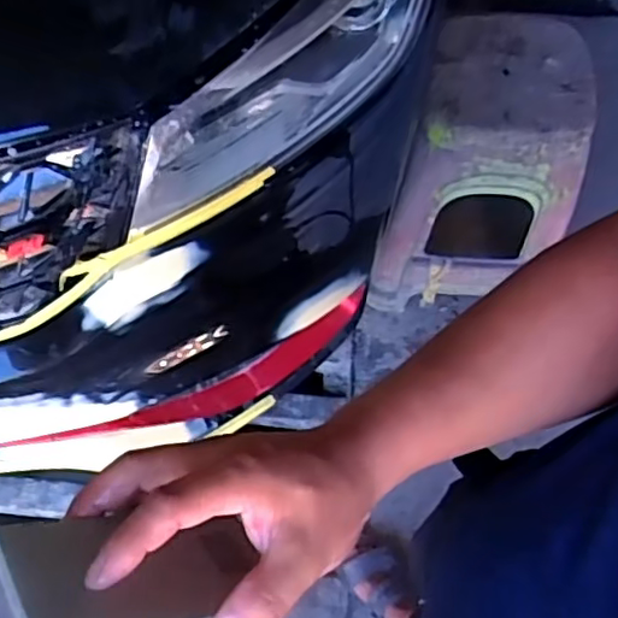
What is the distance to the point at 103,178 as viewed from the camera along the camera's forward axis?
671mm

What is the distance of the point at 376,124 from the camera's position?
0.827 meters

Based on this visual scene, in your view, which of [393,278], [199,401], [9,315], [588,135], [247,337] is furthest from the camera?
[393,278]

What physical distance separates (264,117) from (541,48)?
31.50 inches

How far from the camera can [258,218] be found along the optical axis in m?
0.774

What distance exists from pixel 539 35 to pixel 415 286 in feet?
1.710

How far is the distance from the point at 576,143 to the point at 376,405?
1.014 m

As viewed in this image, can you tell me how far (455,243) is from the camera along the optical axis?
1781mm

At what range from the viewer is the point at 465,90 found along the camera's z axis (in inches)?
50.19

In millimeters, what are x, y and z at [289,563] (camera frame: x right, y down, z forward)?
(-8, 112, 315)

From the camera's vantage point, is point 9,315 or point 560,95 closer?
point 9,315

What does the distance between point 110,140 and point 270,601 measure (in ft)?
1.529

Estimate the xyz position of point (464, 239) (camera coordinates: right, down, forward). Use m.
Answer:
(0.370, -0.165, 1.768)

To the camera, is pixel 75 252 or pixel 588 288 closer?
pixel 588 288

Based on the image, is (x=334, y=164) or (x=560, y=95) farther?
(x=560, y=95)

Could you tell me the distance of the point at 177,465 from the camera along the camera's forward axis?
1.086 feet

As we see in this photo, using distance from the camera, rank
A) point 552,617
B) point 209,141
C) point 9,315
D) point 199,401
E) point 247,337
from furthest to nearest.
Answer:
1. point 199,401
2. point 247,337
3. point 9,315
4. point 209,141
5. point 552,617

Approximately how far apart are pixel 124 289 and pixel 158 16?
0.928 ft

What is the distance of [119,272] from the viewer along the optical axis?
29.19 inches

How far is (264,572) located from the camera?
31.3 centimetres

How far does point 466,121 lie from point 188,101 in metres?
0.696

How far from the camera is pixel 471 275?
4.929ft

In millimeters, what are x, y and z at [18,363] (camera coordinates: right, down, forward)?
(-331, 61, 807)
